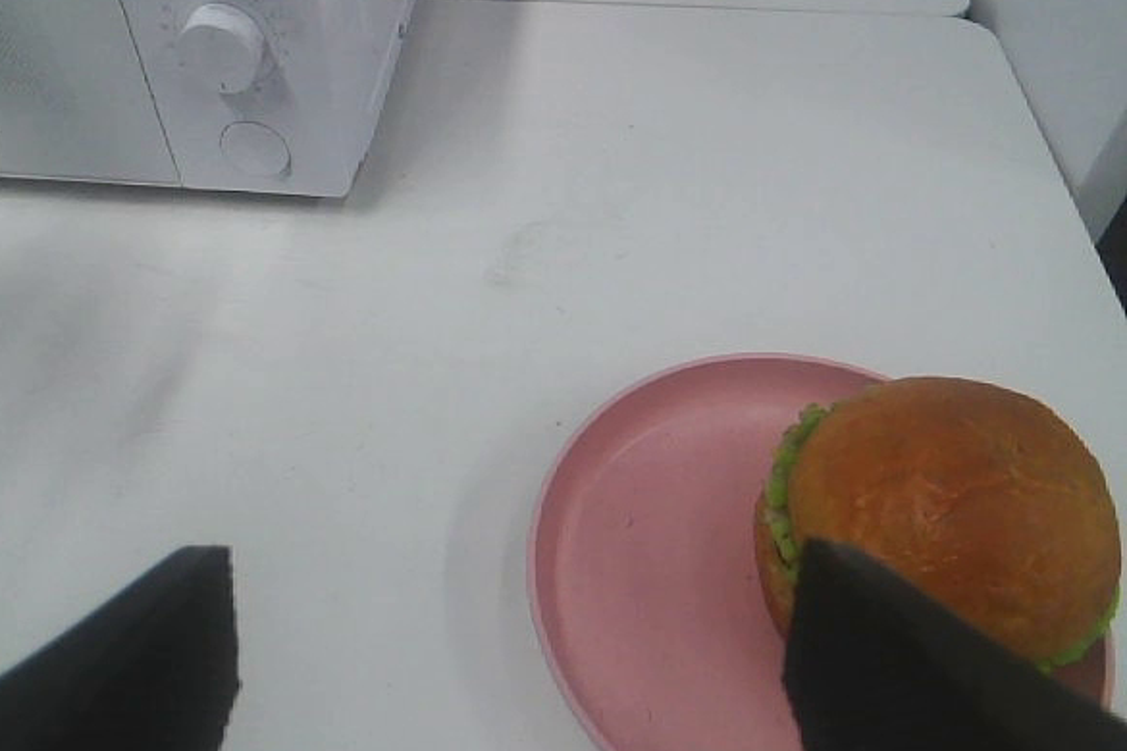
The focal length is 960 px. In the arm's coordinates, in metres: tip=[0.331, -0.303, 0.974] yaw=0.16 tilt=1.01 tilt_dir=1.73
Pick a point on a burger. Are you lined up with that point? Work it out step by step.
Burger: pixel (944, 520)
Going straight down, the gripper lands: below the picture
Gap right in the picture ≈ 0.134 m
Gap up in the picture ≈ 0.087 m
Picture right, in the arm's axes = (cos(yaw), sin(yaw)) = (cos(0.16), sin(0.16)) = (0.987, 0.159)
Picture up, in the arm's axes = (-sin(yaw), cos(yaw)) = (-0.159, 0.987)
Move = gap right * picture right + gap up * picture up = 0.134 * (0.987, 0.159) + 0.087 * (-0.159, 0.987) = (0.118, 0.107) m
Target = tip + move = (0.331, -0.303) + (0.118, 0.107) = (0.449, -0.196) m
Length of the move = sqrt(0.118^2 + 0.107^2) = 0.159 m
Lined up (within 0.02 m)? 0.159 >= 0.02, so no
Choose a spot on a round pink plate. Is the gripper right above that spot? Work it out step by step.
Round pink plate: pixel (646, 597)
Going straight down, the gripper lands: below the picture
Gap right in the picture ≈ 0.060 m
Gap up in the picture ≈ 0.105 m
Picture right, in the arm's axes = (cos(yaw), sin(yaw)) = (cos(0.16), sin(0.16)) = (0.987, 0.159)
Picture up, in the arm's axes = (-sin(yaw), cos(yaw)) = (-0.159, 0.987)
Move = gap right * picture right + gap up * picture up = 0.060 * (0.987, 0.159) + 0.105 * (-0.159, 0.987) = (0.043, 0.113) m
Target = tip + move = (0.331, -0.303) + (0.043, 0.113) = (0.374, -0.190) m
Length of the move = sqrt(0.043^2 + 0.113^2) = 0.121 m
Lined up (within 0.02 m)? 0.121 >= 0.02, so no
